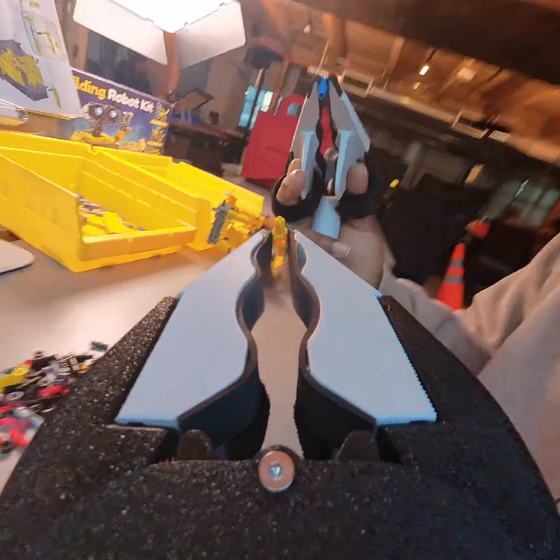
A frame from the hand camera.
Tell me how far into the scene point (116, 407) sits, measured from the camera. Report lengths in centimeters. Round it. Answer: 7
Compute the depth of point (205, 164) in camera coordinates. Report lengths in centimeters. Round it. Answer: 107
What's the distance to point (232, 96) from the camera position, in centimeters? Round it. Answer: 482
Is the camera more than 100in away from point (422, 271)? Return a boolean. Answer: false
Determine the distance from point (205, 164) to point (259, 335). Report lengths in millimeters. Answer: 834
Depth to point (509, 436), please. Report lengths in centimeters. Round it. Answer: 6
